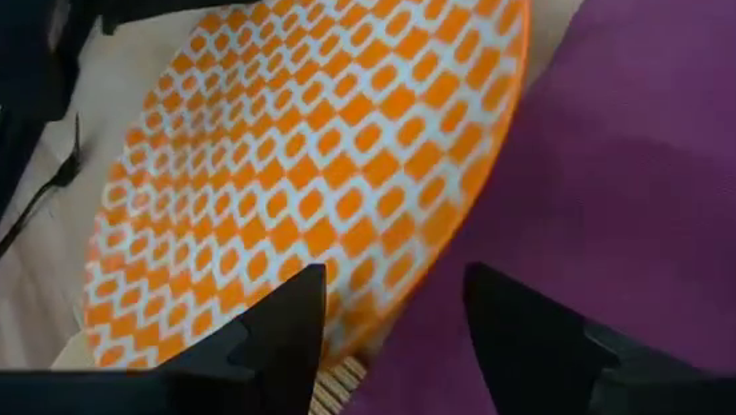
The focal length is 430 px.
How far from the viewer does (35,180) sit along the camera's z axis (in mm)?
365

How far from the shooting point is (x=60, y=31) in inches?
5.72

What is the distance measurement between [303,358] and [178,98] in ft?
0.586

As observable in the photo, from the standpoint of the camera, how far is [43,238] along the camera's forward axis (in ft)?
1.071

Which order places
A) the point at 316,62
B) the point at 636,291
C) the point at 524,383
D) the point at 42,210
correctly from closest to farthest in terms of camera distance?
the point at 524,383, the point at 636,291, the point at 316,62, the point at 42,210

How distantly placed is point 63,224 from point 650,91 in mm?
360

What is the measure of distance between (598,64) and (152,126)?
0.195 metres

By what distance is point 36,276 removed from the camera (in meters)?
0.316

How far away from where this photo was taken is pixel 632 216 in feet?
0.360

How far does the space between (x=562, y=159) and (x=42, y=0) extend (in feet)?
0.544

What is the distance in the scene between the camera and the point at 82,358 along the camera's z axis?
245 mm

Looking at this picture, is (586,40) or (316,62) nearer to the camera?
(586,40)

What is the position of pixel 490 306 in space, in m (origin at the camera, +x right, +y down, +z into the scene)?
(0.025, 0.020, 0.091)

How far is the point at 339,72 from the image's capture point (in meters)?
0.166

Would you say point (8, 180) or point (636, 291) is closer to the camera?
point (636, 291)

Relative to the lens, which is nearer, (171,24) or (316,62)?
(316,62)

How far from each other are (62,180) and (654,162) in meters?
0.376

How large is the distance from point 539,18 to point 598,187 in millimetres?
61

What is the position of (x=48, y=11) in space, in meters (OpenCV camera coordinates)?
(-0.101, -0.062, 0.132)

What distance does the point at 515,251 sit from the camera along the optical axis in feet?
0.408

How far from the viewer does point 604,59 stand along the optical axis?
0.123 meters

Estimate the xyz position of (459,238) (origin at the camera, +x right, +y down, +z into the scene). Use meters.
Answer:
(0.028, 0.009, 0.135)

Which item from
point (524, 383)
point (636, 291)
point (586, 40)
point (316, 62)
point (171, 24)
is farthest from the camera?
point (171, 24)
